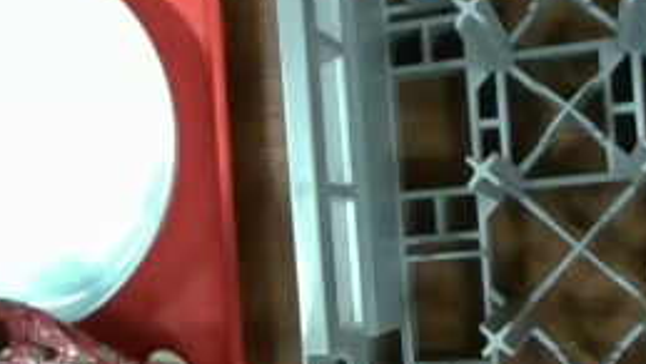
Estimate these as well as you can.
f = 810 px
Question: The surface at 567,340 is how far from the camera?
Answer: Its depth is about 12.7in.

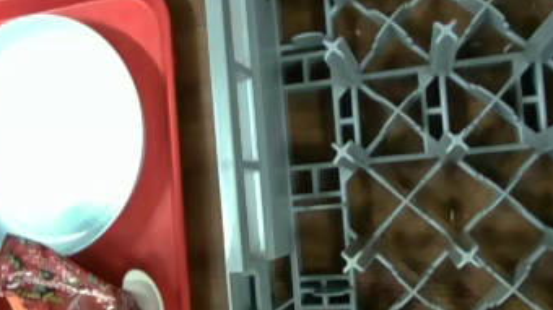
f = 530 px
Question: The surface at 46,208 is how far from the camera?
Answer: Its depth is about 15.8in.

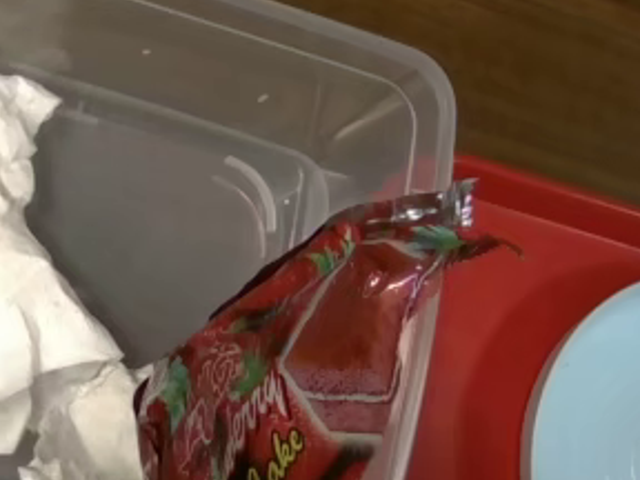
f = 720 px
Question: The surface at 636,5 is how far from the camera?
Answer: Its depth is about 17.0in.

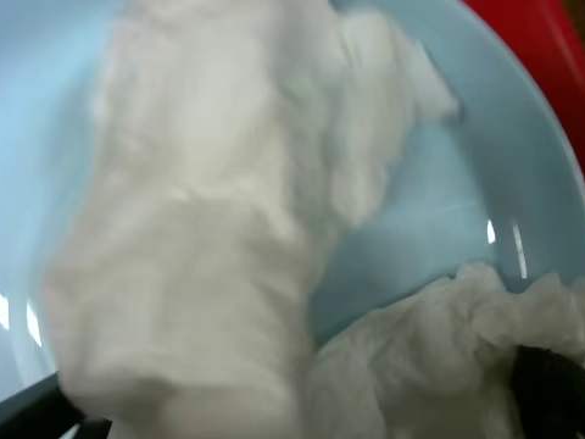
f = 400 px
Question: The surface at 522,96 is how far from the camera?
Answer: Its depth is about 3.9in.

